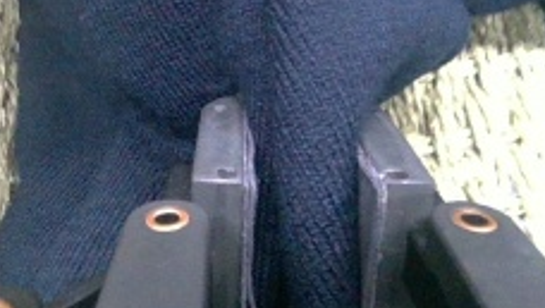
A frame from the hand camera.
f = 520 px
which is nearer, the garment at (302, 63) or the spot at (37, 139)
The garment at (302, 63)
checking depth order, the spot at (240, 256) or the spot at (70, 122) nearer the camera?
The spot at (240, 256)
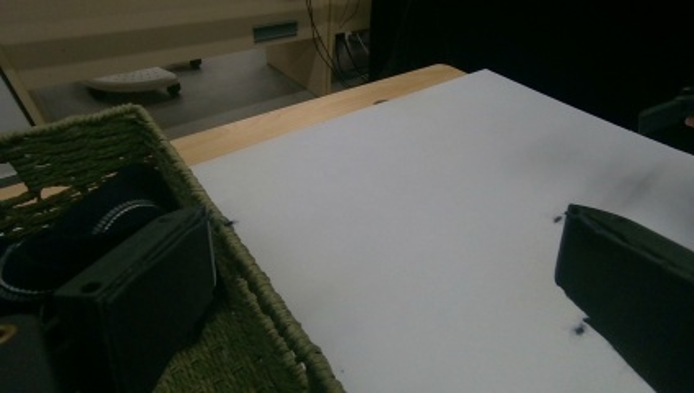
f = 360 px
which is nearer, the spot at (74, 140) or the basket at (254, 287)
The basket at (254, 287)
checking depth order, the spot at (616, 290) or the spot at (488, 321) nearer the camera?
The spot at (616, 290)
